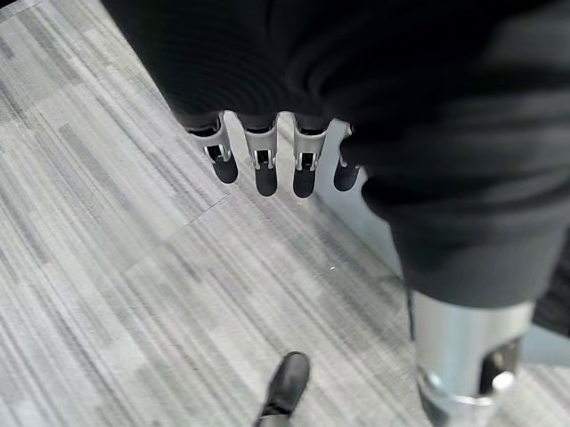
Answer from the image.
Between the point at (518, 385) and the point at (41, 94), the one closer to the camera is the point at (518, 385).
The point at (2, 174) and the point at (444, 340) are 91cm apart.
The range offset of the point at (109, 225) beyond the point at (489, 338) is 55cm.
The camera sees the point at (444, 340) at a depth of 7cm.
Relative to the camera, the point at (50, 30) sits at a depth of 76cm.
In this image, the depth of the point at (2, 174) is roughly 64cm.
